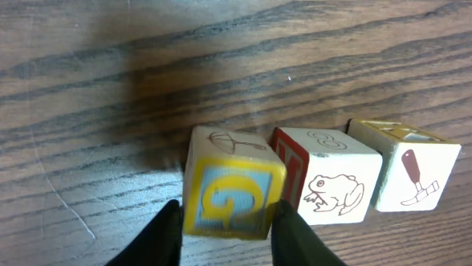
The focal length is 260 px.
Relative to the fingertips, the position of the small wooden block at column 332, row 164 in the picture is higher.
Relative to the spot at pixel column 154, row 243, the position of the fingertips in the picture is higher.
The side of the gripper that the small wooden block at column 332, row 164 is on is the right.
